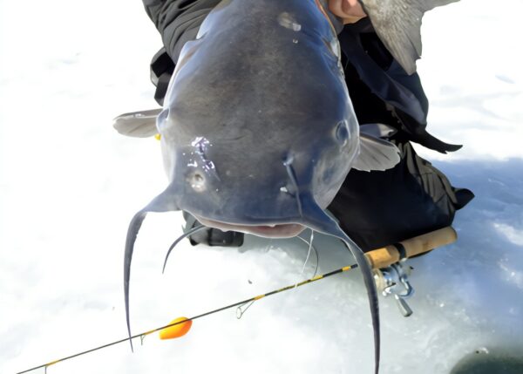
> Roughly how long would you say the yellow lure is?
0.2 feet
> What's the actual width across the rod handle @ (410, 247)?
0.1 feet
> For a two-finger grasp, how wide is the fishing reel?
0.2 feet
